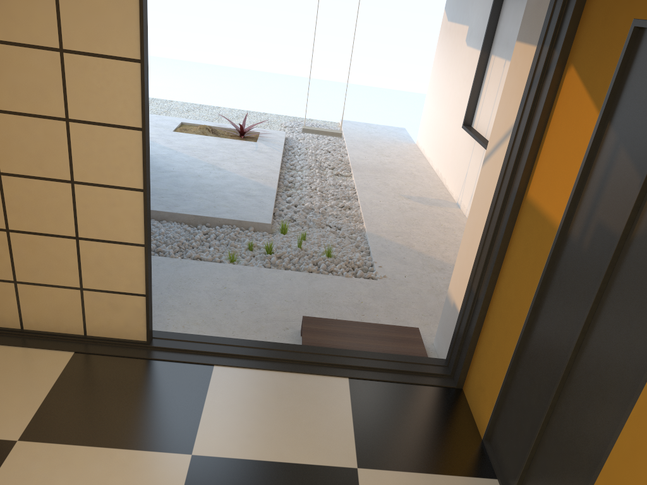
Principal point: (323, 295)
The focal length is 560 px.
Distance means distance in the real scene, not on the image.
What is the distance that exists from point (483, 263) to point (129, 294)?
65.7 inches

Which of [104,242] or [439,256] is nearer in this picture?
[104,242]

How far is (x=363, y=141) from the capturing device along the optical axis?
25.9 feet

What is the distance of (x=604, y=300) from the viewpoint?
5.64ft

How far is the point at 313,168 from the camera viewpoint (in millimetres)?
6441

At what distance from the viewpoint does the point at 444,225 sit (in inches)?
209

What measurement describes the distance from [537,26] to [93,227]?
6.94 feet

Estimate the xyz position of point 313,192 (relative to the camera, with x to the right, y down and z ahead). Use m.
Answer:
(-0.11, -1.06, 5.74)

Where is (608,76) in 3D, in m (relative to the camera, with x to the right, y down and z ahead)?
(0.92, -0.70, 1.80)

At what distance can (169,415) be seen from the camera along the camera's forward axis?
7.79 feet

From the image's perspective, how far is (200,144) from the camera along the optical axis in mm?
6421

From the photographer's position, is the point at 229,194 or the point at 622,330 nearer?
the point at 622,330

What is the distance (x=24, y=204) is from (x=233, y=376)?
119cm

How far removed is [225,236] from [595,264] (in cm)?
315

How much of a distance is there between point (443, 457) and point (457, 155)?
444 centimetres

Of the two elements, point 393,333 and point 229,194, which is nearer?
point 393,333

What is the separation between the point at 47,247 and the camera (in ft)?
8.25

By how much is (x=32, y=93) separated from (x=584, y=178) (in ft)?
6.88

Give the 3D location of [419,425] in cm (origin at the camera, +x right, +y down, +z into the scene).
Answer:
(44, 59, 253)

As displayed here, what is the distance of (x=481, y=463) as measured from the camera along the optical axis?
93.4 inches

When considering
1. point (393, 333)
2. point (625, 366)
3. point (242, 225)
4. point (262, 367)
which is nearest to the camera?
point (625, 366)

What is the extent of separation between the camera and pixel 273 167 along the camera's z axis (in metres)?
6.00

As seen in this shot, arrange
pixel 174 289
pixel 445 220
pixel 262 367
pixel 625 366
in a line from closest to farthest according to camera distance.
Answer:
pixel 625 366
pixel 262 367
pixel 174 289
pixel 445 220
